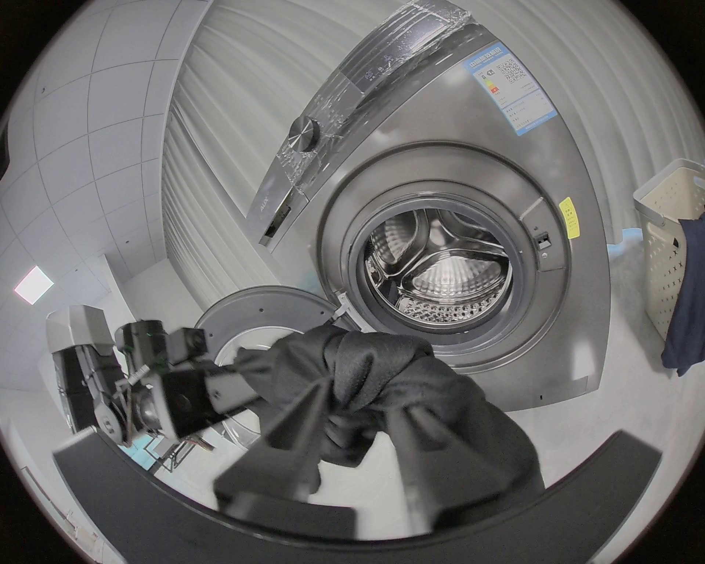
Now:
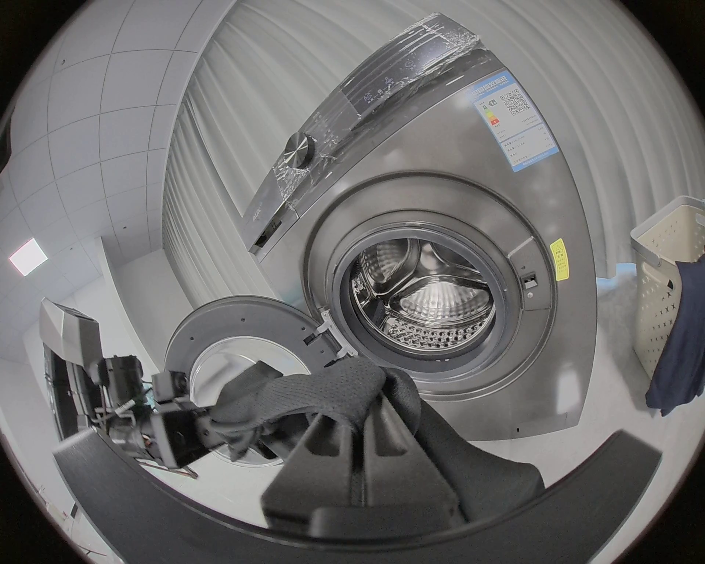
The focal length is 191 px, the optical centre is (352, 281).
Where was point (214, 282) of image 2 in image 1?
[223, 283]
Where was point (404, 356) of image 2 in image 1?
[423, 332]
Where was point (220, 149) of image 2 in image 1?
[214, 151]
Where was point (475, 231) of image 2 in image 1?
[487, 196]
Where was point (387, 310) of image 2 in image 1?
[400, 290]
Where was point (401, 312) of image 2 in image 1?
[414, 291]
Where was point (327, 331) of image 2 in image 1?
[345, 313]
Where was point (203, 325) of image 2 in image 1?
[221, 320]
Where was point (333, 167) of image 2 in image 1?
[340, 147]
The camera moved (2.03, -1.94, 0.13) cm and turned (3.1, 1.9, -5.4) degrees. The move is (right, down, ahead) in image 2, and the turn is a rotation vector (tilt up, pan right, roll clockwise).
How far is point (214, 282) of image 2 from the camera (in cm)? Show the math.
Same point in image 1: (223, 283)
Lens distortion: too large to triangulate
Estimated depth ~ 193.0 cm
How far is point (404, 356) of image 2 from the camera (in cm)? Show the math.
Same point in image 1: (423, 332)
Lens distortion: small
With the camera's turn undone = (423, 332) rotated by (-3.1, -1.9, 5.4) degrees = (411, 349)
Shift in x = 411 - 404 = 7 px, too small to triangulate
Estimated depth ~ 43.7 cm
